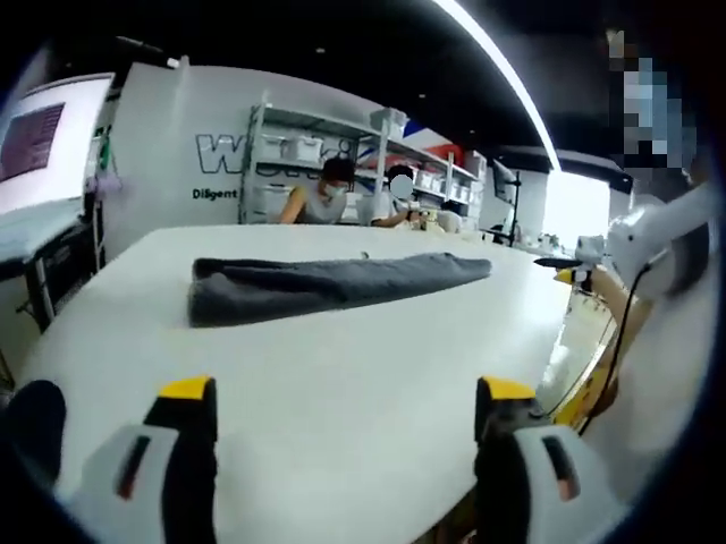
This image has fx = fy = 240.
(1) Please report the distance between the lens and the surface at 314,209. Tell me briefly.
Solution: 1.73 m.
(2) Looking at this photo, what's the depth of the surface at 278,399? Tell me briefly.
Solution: Close to 0.15 m.
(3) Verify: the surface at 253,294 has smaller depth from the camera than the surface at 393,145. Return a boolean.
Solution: True
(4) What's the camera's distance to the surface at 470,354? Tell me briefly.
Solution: Maybe 0.24 m.
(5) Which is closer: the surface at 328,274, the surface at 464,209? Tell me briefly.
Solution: Looks like the surface at 328,274.
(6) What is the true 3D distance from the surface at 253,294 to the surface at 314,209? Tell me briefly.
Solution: They're about 1.55 m apart.
